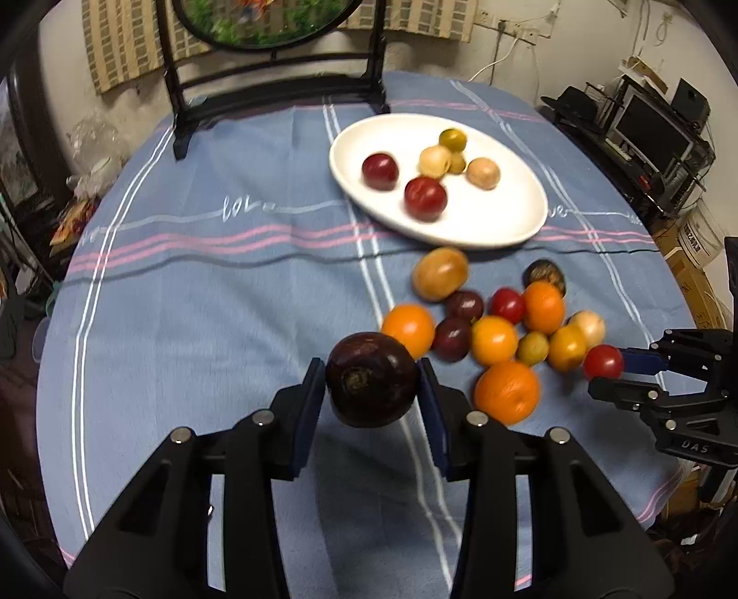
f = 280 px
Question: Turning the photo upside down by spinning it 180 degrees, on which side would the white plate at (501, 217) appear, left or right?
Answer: left

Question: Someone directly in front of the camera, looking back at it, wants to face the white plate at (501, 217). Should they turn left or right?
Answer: left

